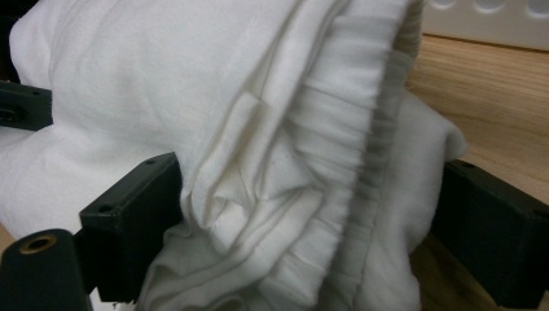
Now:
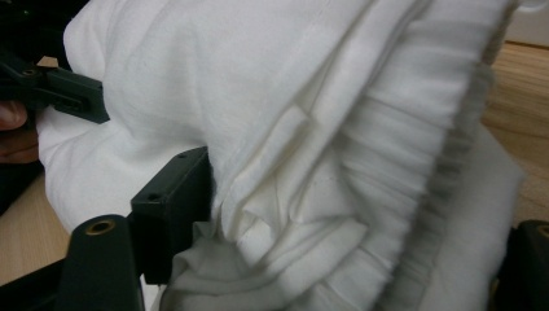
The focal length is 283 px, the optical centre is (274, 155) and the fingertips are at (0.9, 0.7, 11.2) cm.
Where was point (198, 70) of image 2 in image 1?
[149, 67]
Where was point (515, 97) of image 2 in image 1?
[439, 83]
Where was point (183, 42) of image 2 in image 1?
[132, 40]
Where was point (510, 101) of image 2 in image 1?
[436, 86]
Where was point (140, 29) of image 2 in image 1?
[91, 29]
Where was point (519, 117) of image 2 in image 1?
[443, 99]
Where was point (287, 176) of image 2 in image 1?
[247, 161]
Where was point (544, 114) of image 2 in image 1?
[461, 96]
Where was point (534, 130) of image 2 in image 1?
[454, 110]
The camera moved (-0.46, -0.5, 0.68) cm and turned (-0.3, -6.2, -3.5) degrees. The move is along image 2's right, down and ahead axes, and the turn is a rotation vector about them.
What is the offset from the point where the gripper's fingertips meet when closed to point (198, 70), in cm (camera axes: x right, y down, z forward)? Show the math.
In image 1: (149, 67)
Lens distortion: small
Without the rotation = (149, 67) rotated by (0.3, 6.2, 3.5) degrees = (189, 63)
Disparity in x = 189 - 198 = -9 px, too small to triangulate
Depth ≈ 8.2 cm
Right of the camera = (x - centre x) * depth / focal length = (198 - 274) * 8.2 / 283 = -2.2 cm
Down from the camera = (y - centre y) * depth / focal length = (70 - 155) * 8.2 / 283 = -2.5 cm
Offset = (right, down, depth) - fingertips = (-2.2, -2.5, 8.2) - (0.9, 0.7, 11.2) = (-3.1, -3.2, -3.0) cm
Between the fingers? no
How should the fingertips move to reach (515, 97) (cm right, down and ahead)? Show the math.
In image 1: (439, 83)
Lens distortion: small
Without the rotation = (439, 83) rotated by (0.3, 6.2, 3.5) degrees = (488, 88)
Disparity in x = 488 - 515 = -27 px
Pixels from centre = 488 - 274 = 214 px
Depth = (focal length * move right - pixels from centre * move ahead) / disparity = (283 * (-0.46) - 214 * 0.68) / (-27) = (-130.18 - 145.52) / (-27) = -275.7 / (-27) = 10.2 cm
Right of the camera = (x - centre x) * depth / focal length = (515 - 274) * 10.2 / 283 = 8.7 cm
Down from the camera = (y - centre y) * depth / focal length = (97 - 155) * 10.2 / 283 = -2.1 cm
Offset = (right, down, depth) - fingertips = (8.7, -2.1, 10.2) - (0.9, 0.7, 11.2) = (7.8, -2.8, -1.0) cm
Between the fingers? no
